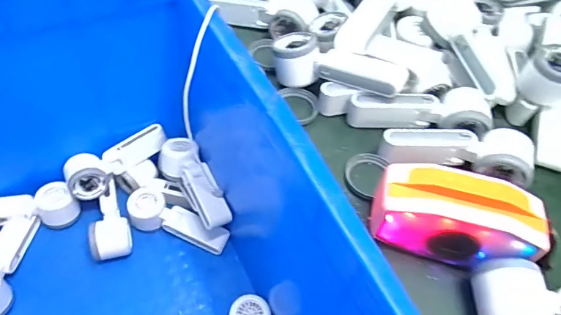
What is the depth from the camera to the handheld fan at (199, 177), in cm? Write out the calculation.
Opposite edges: (168, 139), (215, 227)
Actual size parallel to the image plane: about 15.9 cm
Size in the image = sqrt((215 - 168)^2 + (227 - 139)^2) = 100 px
Focal length: about 420 px
Distance = focal length * actual size / size in the image = 420 * 15.9 / 100 = 66.8 cm
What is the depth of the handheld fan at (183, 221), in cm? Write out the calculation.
Opposite edges: (126, 202), (229, 236)
Actual size parallel to the image plane: about 17.7 cm
Size in the image = sqrt((229 - 126)^2 + (236 - 202)^2) = 108 px
Distance = focal length * actual size / size in the image = 420 * 17.7 / 108 = 68.8 cm
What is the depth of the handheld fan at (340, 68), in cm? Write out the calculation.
Opposite edges: (274, 58), (409, 72)
Actual size parallel to the image plane: about 17.1 cm
Size in the image = sqrt((409 - 274)^2 + (72 - 58)^2) = 136 px
Distance = focal length * actual size / size in the image = 420 * 17.1 / 136 = 52.8 cm
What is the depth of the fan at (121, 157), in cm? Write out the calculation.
Opposite edges: (64, 178), (166, 137)
Actual size parallel to the image plane: about 18.0 cm
Size in the image = sqrt((166 - 64)^2 + (178 - 137)^2) = 110 px
Distance = focal length * actual size / size in the image = 420 * 18.0 / 110 = 68.7 cm
